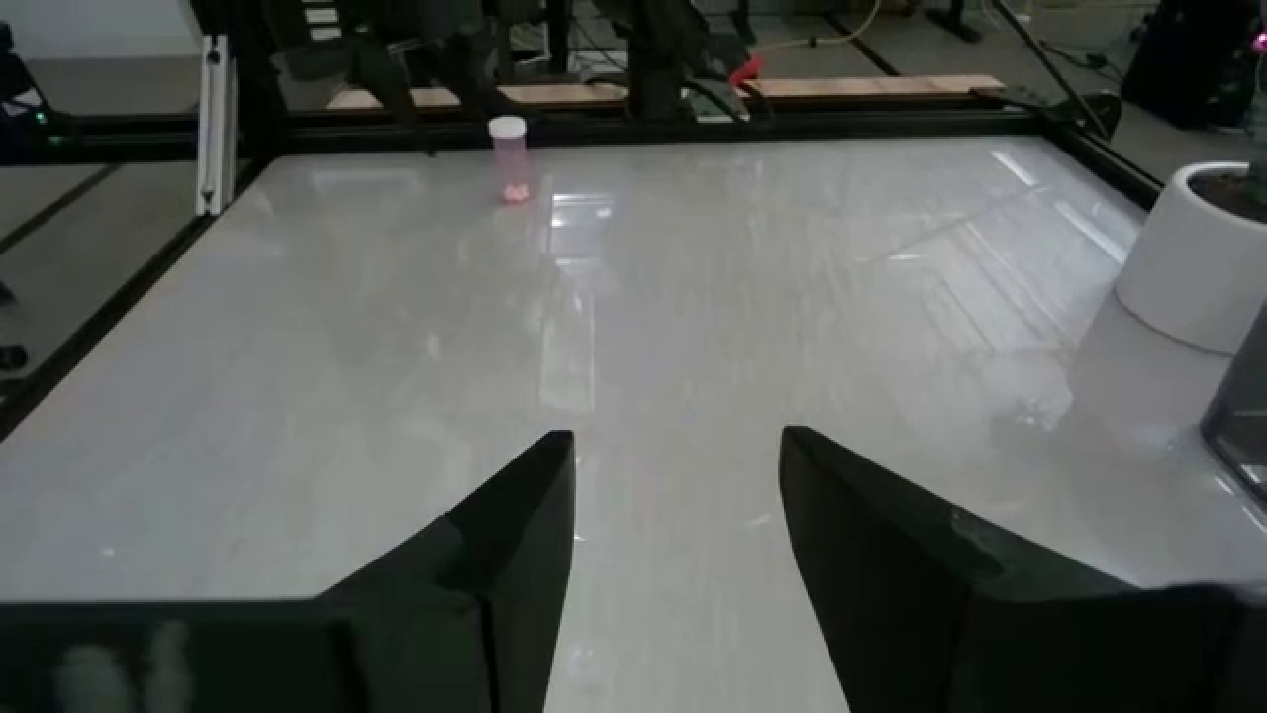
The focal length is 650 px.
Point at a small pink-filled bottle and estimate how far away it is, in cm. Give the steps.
Position in the image: (507, 127)
Endpoints: (506, 117), (514, 203)
Size in the image = √((514 - 506)² + (203 - 117)²) = 86 px
Physical size ≈ 6.4 cm
Distance = focal length × physical size / size in the image = 650 × 6.4 / 86 = 48.4 cm
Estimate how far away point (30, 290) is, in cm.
42.1
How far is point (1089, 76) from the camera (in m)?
2.988
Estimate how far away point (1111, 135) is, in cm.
59.2
